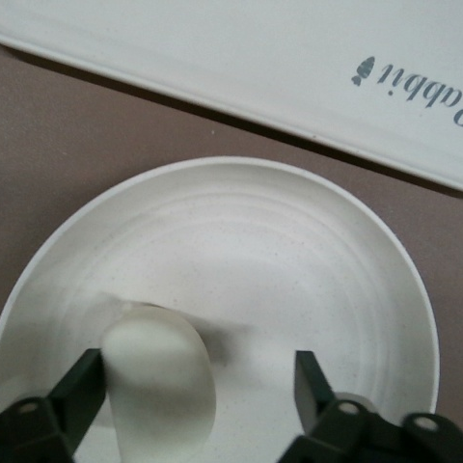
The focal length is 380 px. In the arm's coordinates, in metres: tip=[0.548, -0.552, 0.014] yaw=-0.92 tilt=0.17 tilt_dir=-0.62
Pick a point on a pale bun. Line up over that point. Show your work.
Pale bun: at (157, 387)
Going straight down, the gripper lands at: (199, 376)
Offset right in the image: about -0.017 m
Offset up in the image: about 0.007 m, ignoring height (the point only appears below the landing spot because of the viewpoint)
Image right, in the arm's axes = (cos(yaw), sin(yaw)) = (cos(-0.92), sin(-0.92)) = (0.606, -0.796)
Image up, in the arm's axes = (-sin(yaw), cos(yaw)) = (0.796, 0.606)
Move = offset right * image right + offset up * image up = -0.017 * (0.606, -0.796) + 0.007 * (0.796, 0.606) = (-0.005, 0.018) m
Goal = tip + move = (0.548, -0.552) + (-0.005, 0.018) = (0.543, -0.534) m
Distance to move = sqrt((-0.005)^2 + 0.018^2) = 0.019 m
Already lined up (within 0.02 m)? 0.019 < 0.02, so yes
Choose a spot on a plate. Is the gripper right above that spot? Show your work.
Plate: at (297, 251)
Going straight down, the gripper lands at: (199, 376)
Offset right in the image: about 0.048 m
Offset up in the image: about 0.054 m
Image right, in the arm's axes = (cos(yaw), sin(yaw)) = (cos(-0.92), sin(-0.92)) = (0.606, -0.796)
Image up, in the arm's axes = (-sin(yaw), cos(yaw)) = (0.796, 0.606)
Move = offset right * image right + offset up * image up = 0.048 * (0.606, -0.796) + 0.054 * (0.796, 0.606) = (0.072, -0.005) m
Goal = tip + move = (0.548, -0.552) + (0.072, -0.005) = (0.620, -0.557) m
Distance to move = sqrt(0.072^2 + (-0.005)^2) = 0.072 m
Lined up (within 0.02 m)? 0.072 >= 0.02, so no
